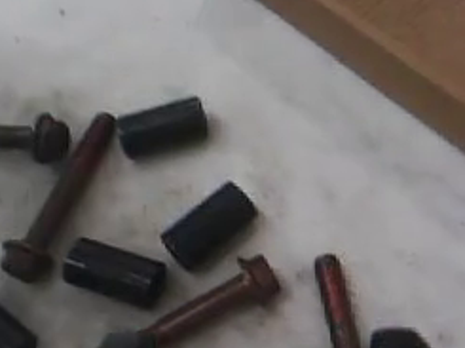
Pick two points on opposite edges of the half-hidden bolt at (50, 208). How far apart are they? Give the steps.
True size ~ 7.3 cm
Opposite edges: (17, 276), (98, 114)
Size in pixels = sqrt((98 - 17)**2 + (276 - 114)**2) = 181 px
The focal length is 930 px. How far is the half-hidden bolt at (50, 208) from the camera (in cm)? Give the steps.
Distance from the camera = focal length * true size / size in pixels = 930 * 7.3 / 181 = 37.5 cm
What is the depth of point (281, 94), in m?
0.385
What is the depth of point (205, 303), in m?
0.336
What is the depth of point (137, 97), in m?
0.390
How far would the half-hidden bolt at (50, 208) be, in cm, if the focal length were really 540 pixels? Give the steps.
Distance from the camera = focal length * true size / size in pixels = 540 * 7.3 / 181 = 21.8 cm
